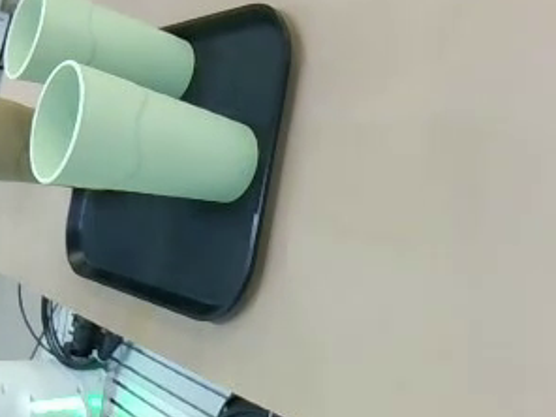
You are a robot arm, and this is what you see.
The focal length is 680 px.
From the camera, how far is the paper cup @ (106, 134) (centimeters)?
43.2
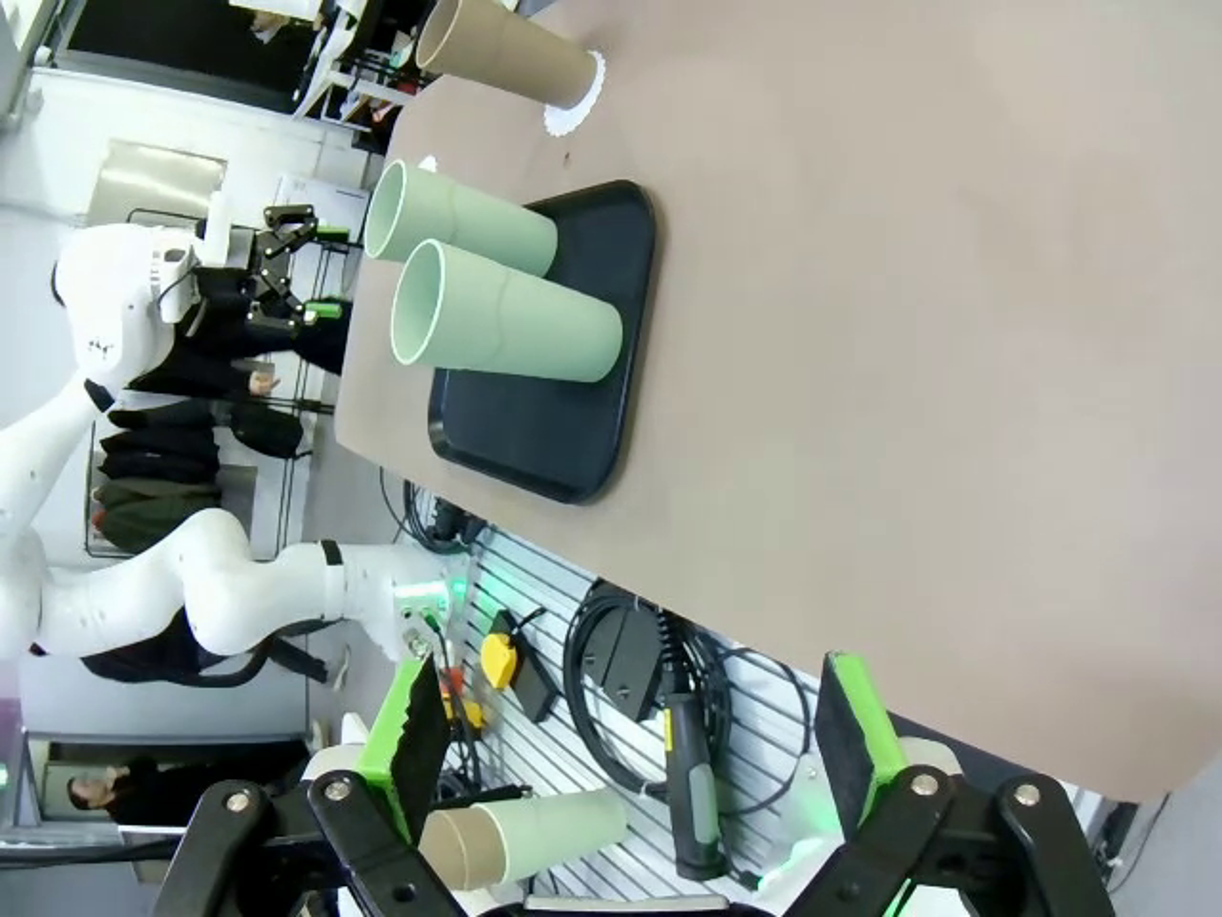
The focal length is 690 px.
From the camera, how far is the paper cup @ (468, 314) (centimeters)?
43.4
